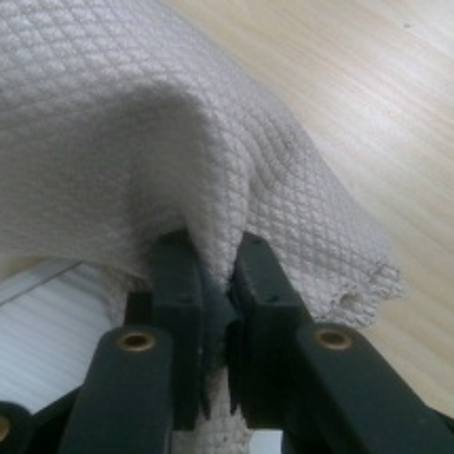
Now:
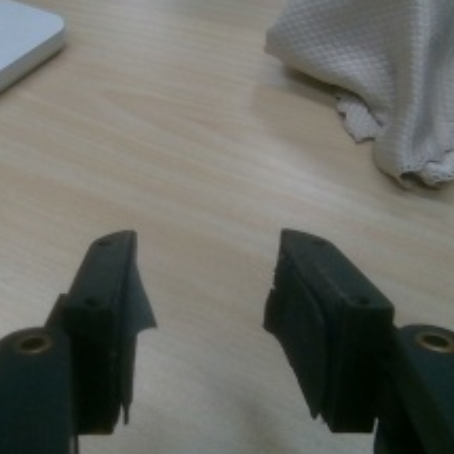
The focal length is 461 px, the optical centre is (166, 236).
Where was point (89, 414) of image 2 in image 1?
on the gripper
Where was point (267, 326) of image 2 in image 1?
moved
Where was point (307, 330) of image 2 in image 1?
on the gripper
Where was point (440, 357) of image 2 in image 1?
on the gripper
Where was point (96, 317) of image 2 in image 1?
on the gripper
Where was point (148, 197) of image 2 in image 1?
out of view
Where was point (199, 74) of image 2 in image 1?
out of view
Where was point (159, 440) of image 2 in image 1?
out of view
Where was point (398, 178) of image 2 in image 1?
out of view
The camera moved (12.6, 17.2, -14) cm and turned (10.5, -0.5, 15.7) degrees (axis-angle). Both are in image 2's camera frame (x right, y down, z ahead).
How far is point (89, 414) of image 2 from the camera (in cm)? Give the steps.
Same point in image 1: it moves with the camera, so can't triangulate
Estimated depth ≈ 7.5 cm
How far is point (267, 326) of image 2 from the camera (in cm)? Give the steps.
Same point in image 1: it moved, so can't triangulate
Estimated depth ≈ 10.7 cm
